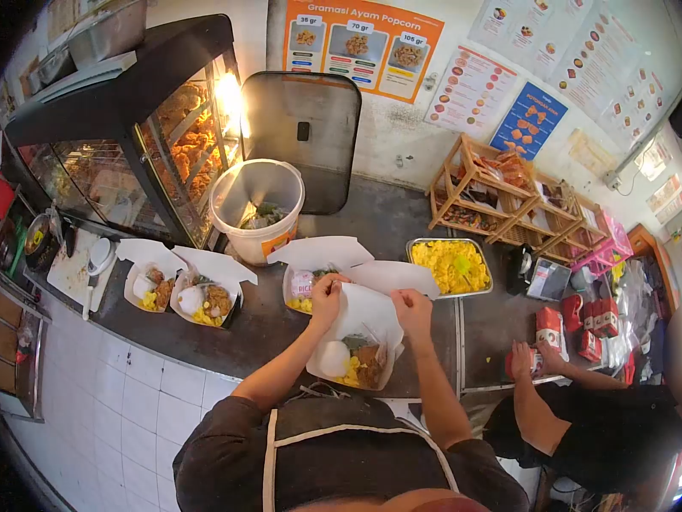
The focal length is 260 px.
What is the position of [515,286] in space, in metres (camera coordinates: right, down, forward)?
(0.692, 0.126, 0.870)

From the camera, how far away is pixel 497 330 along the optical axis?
78.3 centimetres

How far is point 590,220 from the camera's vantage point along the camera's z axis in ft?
2.546

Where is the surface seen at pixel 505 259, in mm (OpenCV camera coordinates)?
(681, 19, 932)

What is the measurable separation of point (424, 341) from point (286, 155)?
32.44 inches

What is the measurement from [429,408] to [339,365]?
233mm

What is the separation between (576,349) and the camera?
85.5 cm

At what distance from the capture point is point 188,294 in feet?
2.136

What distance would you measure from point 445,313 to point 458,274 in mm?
142

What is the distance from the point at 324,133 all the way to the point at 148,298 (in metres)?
0.783

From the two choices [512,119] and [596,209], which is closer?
[512,119]

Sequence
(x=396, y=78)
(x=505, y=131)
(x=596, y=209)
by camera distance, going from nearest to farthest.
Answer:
(x=396, y=78) → (x=505, y=131) → (x=596, y=209)

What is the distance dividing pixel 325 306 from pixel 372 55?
0.673 metres

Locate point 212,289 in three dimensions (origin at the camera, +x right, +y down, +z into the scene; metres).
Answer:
(-0.365, 0.095, 0.673)

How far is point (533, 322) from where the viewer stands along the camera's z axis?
0.811m

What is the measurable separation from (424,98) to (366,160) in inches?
13.31

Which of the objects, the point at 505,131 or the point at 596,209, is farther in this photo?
the point at 596,209

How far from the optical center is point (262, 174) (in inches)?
33.49

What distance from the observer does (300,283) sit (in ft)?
2.332

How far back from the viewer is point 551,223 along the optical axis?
874 mm

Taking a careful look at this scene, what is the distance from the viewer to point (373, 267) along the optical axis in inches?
28.99

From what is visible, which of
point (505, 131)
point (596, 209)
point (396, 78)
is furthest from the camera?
point (596, 209)
